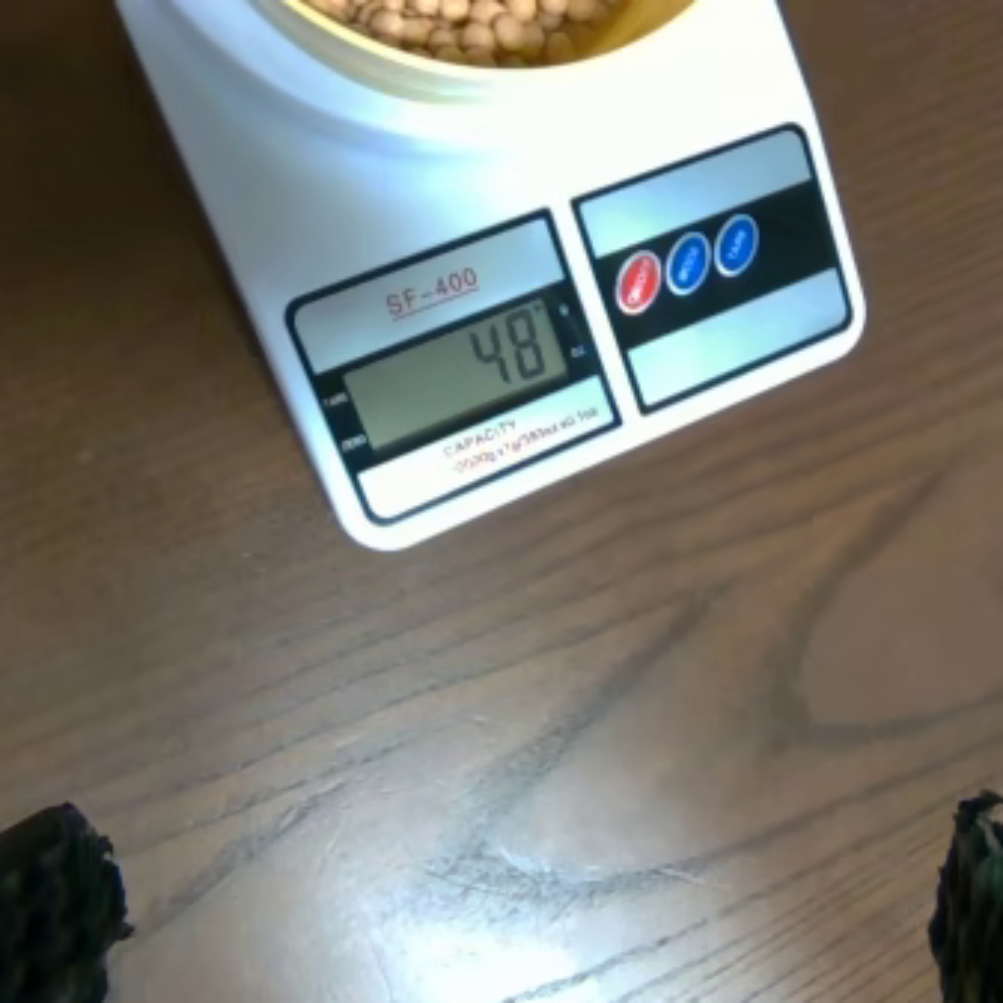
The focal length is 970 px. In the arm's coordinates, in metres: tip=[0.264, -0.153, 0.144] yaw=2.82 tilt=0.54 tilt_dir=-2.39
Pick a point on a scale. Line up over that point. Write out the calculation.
Scale: pixel (537, 248)
Spot straight below the gripper: (362, 678)
Gap right in the image ≈ 0.037 m
Gap up in the image ≈ 0.104 m
Image right, in the arm's axes = (cos(yaw), sin(yaw)) = (cos(2.82), sin(2.82)) = (-0.949, 0.316)
Image up, in the arm's axes = (-sin(yaw), cos(yaw)) = (-0.316, -0.949)
Move = gap right × image right + gap up × image up = 0.037 × (-0.949, 0.316) + 0.104 × (-0.316, -0.949) = (-0.068, -0.087) m
Goal = tip + move = (0.264, -0.153) + (-0.068, -0.087) = (0.196, -0.240) m
Distance to move = √((-0.068)² + (-0.087)²) = 0.110 m
Lined up before moving (within 0.02 m)? 0.110 ≥ 0.02, so no
